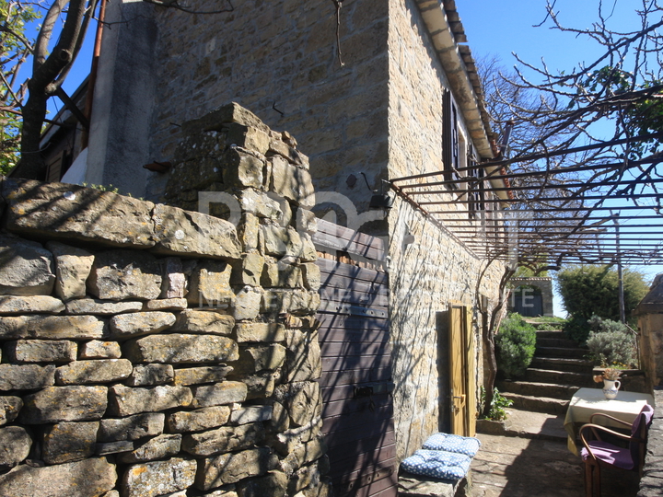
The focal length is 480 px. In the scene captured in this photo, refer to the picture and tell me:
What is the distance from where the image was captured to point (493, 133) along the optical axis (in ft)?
27.4

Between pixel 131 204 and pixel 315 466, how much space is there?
1.68 m

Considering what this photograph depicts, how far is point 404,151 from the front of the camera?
466 cm

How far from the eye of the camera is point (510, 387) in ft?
28.1

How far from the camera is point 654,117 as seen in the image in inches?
120

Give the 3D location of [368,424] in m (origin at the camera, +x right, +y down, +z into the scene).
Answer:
(0.28, 1.31, 3.54)

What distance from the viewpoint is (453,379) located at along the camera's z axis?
545 cm

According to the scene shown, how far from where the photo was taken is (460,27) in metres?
5.66

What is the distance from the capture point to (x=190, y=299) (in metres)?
2.18

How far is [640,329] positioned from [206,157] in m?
6.37

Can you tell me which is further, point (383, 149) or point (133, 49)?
point (133, 49)

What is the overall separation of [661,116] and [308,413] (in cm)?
294

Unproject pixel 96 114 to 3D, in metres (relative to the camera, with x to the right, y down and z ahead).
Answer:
(-2.84, -1.63, 6.00)

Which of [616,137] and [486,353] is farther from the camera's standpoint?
[486,353]

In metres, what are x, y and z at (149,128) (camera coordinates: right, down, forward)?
(-2.32, -1.55, 6.31)

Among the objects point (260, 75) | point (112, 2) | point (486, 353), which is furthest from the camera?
point (486, 353)

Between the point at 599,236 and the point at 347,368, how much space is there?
4371mm

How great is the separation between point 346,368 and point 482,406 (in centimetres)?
489

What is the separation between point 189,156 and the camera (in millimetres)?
2747

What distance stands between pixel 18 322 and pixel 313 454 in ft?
5.27

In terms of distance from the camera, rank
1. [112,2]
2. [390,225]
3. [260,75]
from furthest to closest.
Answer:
[112,2] > [260,75] > [390,225]

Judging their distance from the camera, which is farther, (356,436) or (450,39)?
(450,39)

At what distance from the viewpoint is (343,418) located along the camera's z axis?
3.31 metres
